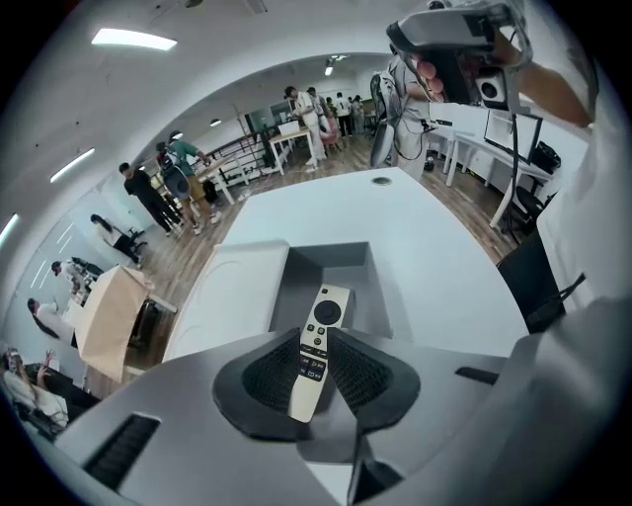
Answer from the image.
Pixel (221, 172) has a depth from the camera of 114.9 in.
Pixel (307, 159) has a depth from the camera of 127.8 in.
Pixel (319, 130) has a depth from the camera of 101.7 in.
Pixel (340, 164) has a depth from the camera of 105.1 in.
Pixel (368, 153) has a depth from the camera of 112.3 in.
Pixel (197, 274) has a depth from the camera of 59.6 in.
